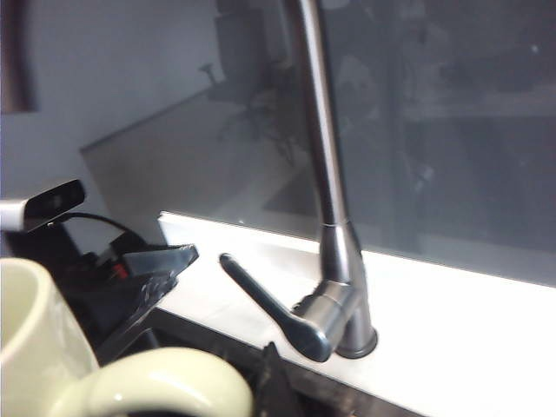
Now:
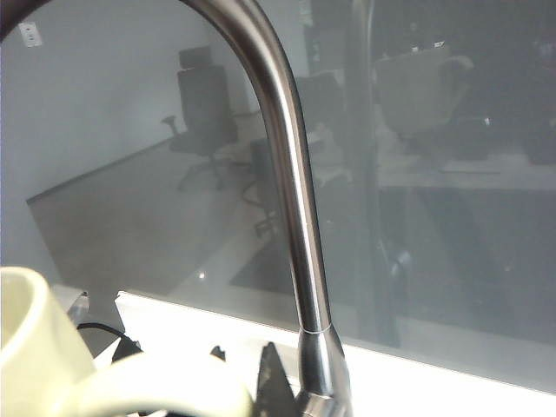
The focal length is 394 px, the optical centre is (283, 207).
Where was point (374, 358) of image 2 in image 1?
[393, 262]
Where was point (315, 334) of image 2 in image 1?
[333, 227]
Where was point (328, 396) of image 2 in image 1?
[345, 283]
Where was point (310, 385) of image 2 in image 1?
[328, 273]
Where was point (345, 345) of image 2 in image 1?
[366, 251]
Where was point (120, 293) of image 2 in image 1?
[162, 213]
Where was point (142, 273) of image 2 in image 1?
[182, 192]
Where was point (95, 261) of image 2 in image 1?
[140, 184]
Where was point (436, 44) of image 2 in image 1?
out of view
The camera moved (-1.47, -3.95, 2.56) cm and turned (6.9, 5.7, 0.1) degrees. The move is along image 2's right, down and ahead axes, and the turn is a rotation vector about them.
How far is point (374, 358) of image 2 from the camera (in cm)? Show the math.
Match in image 1: (393, 262)
Lens distortion: small
Without the rotation = (393, 262) rotated by (-6.9, -5.7, -0.1) degrees = (354, 309)
Parallax in y = 309 - 358 = -49 px
Pixels from centre = 309 - 207 = 102 px
Depth = (focal length · move down - pixels from centre · move ahead) / parallax = (394 · (-3.95) - 102 · 2.56) / (-49) = (-1556.3 - 261.12) / (-49) = -1817.42 / (-49) = 37.1 cm
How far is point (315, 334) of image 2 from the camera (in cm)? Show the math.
Match in image 1: (333, 227)
Lens distortion: small
Without the rotation = (333, 227) rotated by (-6.9, -5.7, -0.1) degrees = (294, 275)
Parallax in y = 275 - 334 = -59 px
Pixels from centre = 275 - 207 = 68 px
Depth = (focal length · move down - pixels from centre · move ahead) / parallax = (394 · (-3.95) - 68 · 2.56) / (-59) = (-1556.3 - 174.08) / (-59) = -1730.38 / (-59) = 29.3 cm
